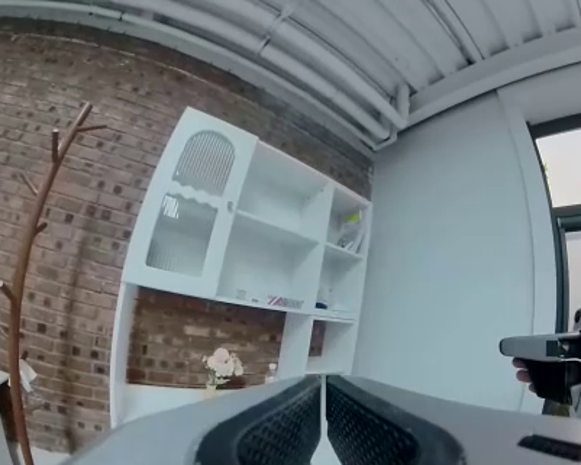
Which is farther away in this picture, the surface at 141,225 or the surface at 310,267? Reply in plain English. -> The surface at 310,267 is further.
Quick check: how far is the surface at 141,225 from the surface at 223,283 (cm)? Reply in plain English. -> Roughly 44.3 cm in a straight line.
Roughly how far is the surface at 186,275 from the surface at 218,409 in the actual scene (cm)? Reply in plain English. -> ~67.4 cm
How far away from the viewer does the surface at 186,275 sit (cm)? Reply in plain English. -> Maybe 66.7 cm.
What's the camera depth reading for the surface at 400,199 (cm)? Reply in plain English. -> About 143.6 cm.
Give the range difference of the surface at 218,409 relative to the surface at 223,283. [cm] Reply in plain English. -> -88.9 cm, approximately.
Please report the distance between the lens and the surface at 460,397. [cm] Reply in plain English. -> 64.5 cm from the camera.
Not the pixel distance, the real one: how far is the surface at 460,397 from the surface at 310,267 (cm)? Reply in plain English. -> Roughly 95.6 cm in a straight line.
